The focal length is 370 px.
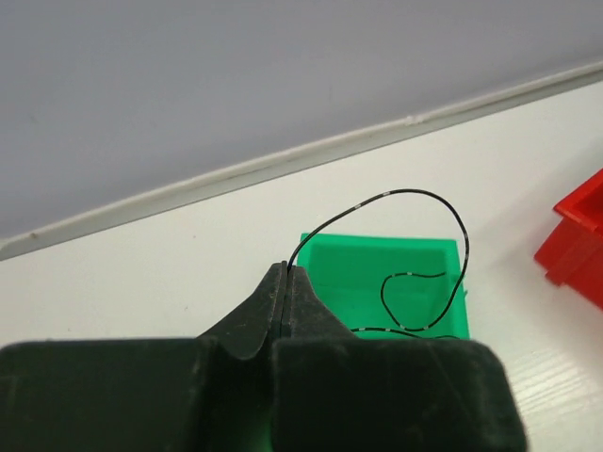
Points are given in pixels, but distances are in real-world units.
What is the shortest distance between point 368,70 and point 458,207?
0.611 ft

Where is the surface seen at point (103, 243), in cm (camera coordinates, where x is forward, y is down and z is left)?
(41.6, 1.4, 22.8)

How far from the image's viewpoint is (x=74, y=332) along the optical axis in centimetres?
35.3

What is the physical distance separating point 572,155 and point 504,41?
0.161m

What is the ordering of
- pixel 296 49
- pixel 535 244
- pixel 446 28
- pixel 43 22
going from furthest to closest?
pixel 446 28 > pixel 296 49 > pixel 535 244 > pixel 43 22

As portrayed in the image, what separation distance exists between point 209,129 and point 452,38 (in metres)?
0.299

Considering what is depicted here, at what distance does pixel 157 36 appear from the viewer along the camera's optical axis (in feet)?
1.078

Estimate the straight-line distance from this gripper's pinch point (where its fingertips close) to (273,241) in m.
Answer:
0.243

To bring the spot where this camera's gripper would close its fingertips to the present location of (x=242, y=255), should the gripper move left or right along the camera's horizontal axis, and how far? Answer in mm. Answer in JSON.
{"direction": "left", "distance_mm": 58}

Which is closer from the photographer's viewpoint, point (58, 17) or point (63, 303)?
point (58, 17)

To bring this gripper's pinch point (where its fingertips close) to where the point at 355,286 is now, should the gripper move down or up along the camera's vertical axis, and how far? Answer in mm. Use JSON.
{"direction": "down", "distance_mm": 34}

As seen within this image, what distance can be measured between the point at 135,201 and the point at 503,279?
1.379 ft

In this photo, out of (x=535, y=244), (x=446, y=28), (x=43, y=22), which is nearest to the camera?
(x=43, y=22)

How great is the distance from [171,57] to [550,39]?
1.514 ft

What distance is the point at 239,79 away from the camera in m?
0.385

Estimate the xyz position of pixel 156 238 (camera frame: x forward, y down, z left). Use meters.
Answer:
(0.411, 0.008, 0.165)

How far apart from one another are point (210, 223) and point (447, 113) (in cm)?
33.9

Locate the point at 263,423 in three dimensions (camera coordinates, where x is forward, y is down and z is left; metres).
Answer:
(0.066, 0.035, 0.007)

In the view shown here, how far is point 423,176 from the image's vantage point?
0.420 m

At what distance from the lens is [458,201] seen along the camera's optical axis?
1.295 ft

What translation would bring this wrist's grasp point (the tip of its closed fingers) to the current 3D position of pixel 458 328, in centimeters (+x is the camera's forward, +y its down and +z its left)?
(9.3, 4.8, -10.8)

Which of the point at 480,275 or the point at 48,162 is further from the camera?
the point at 48,162

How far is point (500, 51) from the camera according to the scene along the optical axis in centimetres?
45.6

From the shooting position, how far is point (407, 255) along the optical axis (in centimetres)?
28.5

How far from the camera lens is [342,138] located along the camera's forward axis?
477 millimetres

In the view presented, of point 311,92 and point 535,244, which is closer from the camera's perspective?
point 535,244

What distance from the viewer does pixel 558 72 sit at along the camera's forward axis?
19.80 inches
